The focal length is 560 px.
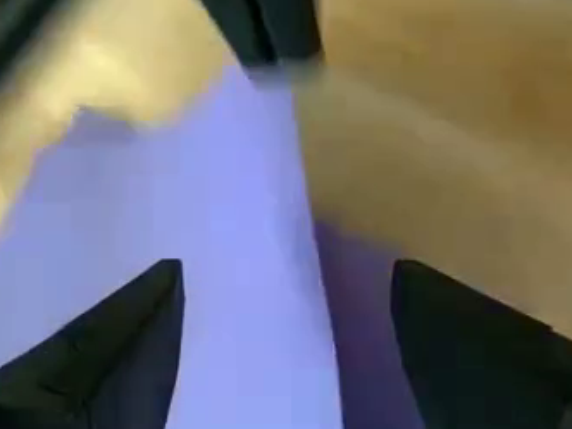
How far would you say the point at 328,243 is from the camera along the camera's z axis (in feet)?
0.575

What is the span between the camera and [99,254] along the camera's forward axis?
227mm

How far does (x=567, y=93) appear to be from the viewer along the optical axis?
0.156m

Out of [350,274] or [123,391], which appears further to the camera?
[350,274]

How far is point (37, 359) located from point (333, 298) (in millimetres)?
111

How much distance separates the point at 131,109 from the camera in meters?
0.257

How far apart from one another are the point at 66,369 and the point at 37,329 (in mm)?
187

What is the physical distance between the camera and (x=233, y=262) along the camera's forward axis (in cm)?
19.1

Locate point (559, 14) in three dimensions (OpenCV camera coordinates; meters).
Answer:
(0.079, -0.059, 0.167)

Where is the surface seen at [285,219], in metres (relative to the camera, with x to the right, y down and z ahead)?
(-0.001, 0.002, 0.187)

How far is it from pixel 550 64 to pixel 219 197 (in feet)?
0.375

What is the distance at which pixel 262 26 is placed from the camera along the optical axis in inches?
3.61

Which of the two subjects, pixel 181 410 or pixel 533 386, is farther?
pixel 181 410

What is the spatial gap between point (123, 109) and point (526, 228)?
0.615 feet

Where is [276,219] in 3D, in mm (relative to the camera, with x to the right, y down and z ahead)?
(-4, 2, 189)

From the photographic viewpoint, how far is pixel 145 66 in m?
0.265

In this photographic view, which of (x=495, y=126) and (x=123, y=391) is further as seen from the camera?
(x=495, y=126)

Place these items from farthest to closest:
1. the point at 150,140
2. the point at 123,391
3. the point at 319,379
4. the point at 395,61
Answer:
the point at 150,140
the point at 395,61
the point at 319,379
the point at 123,391

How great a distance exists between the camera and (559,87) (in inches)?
6.21

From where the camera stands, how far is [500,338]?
75 millimetres

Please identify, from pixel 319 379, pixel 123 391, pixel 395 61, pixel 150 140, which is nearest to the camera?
pixel 123 391

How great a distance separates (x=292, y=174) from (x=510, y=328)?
12.1 centimetres

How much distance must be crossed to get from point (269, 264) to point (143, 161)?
0.284ft
